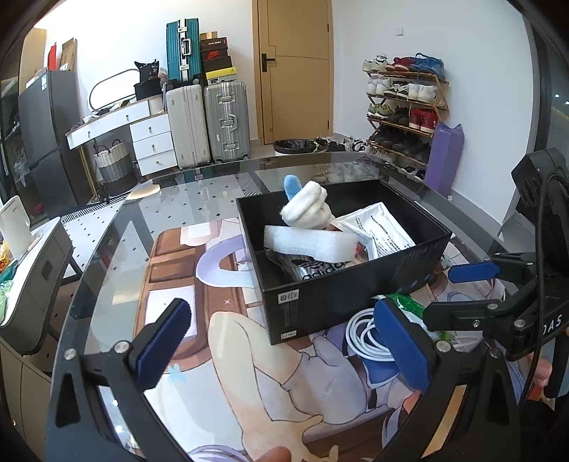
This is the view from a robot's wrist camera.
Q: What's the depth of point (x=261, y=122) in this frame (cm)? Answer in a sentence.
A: Point (x=261, y=122) has a depth from the camera of 214.4 cm.
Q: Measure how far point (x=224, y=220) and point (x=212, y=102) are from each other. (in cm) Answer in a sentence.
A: The distance from point (x=224, y=220) to point (x=212, y=102) is 159.8 cm.
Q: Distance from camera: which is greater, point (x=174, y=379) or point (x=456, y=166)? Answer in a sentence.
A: Of point (x=174, y=379) and point (x=456, y=166), the one farther from the camera is point (x=456, y=166).
